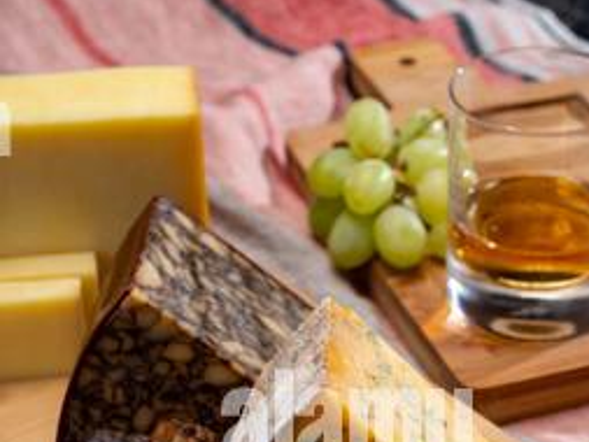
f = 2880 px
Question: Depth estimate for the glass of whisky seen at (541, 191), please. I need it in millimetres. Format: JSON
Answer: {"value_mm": 998}

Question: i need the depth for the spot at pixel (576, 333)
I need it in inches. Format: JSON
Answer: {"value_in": 38.8}

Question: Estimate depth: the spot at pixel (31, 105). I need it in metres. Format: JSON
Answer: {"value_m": 0.961}

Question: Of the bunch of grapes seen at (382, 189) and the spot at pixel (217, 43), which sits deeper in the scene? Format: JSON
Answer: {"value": "spot at pixel (217, 43)"}

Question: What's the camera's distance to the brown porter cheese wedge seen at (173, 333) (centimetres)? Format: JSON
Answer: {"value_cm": 89.7}

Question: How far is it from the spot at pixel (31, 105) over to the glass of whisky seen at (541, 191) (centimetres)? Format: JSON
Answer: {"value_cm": 17.8}

